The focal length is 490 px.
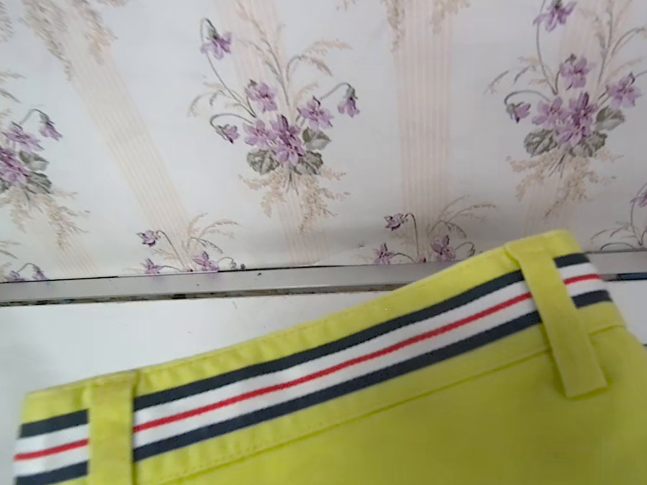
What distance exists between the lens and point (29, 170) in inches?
16.85

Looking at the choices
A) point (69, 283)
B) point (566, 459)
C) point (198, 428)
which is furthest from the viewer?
point (69, 283)

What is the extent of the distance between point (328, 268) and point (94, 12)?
0.832ft

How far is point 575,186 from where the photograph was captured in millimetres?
389

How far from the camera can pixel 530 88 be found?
33.5cm

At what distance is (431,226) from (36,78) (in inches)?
12.68

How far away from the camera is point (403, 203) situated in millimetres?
418

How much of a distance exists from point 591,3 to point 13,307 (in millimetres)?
533

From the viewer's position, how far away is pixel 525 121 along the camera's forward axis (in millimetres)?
354

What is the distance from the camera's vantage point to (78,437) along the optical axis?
164 millimetres

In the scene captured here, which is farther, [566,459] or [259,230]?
[259,230]

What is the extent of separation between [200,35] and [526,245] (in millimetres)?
257

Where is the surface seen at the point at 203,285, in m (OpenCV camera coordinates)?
(-0.110, 0.039, 0.467)

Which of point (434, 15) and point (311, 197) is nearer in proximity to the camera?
point (434, 15)

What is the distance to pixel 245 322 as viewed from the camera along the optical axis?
0.427m

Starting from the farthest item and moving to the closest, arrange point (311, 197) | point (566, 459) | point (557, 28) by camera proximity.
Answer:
1. point (311, 197)
2. point (557, 28)
3. point (566, 459)

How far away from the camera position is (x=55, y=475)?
16.1cm

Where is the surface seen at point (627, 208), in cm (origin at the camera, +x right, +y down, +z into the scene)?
(26.2, -2.7, 39.9)

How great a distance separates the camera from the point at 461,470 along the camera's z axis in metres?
0.153

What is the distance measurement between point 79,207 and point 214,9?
0.226 m

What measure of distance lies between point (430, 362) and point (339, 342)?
3.3 centimetres

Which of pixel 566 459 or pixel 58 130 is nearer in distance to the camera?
pixel 566 459

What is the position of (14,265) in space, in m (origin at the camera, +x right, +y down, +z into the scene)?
(-0.306, 0.023, 0.514)
